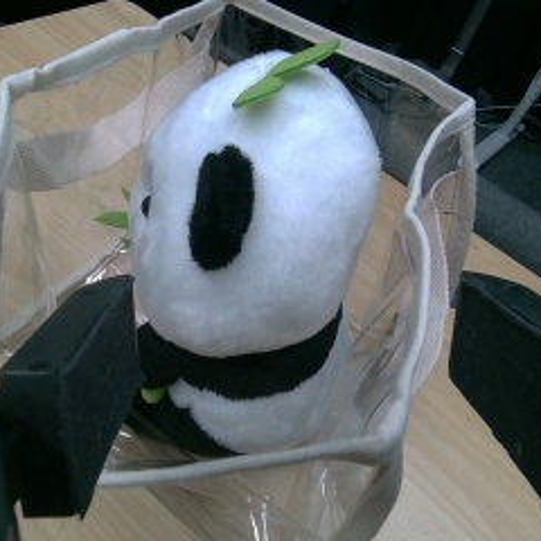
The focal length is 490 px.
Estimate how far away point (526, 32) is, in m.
1.793
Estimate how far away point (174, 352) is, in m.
0.239
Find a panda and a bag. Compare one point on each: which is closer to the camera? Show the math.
Panda: at (255, 190), depth ~ 16.3 cm
Bag: at (80, 107), depth ~ 23.1 cm
Depths: 16.3 < 23.1
Closer to the camera: panda
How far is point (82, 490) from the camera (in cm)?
6.9
